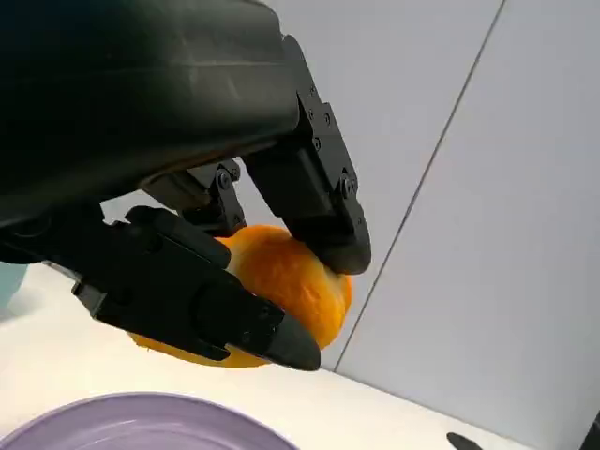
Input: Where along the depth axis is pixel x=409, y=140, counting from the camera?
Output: 0.451 m
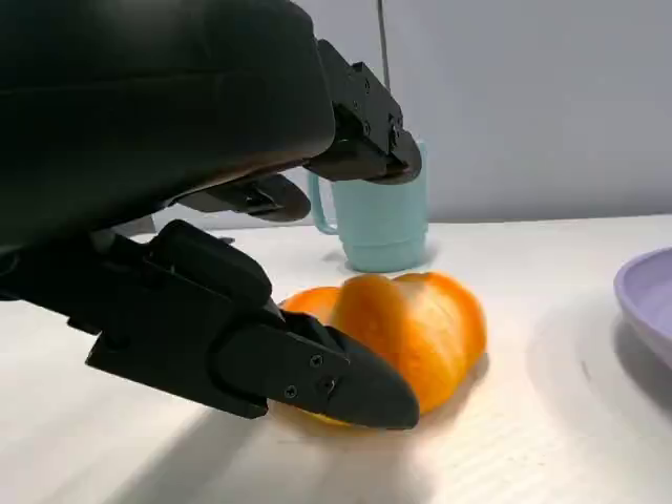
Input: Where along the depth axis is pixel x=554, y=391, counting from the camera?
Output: 0.167 m
